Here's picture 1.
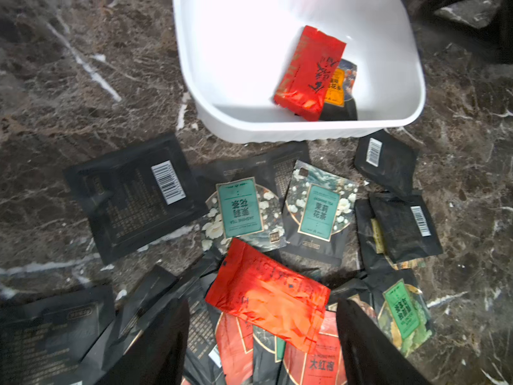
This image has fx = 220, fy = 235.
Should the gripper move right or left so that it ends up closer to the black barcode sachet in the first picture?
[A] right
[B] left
[B]
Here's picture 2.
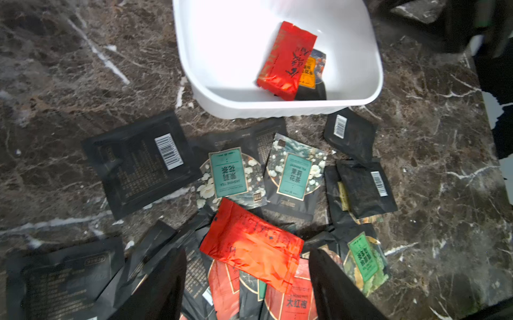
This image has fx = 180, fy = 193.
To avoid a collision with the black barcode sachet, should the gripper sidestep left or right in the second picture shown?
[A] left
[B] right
[B]
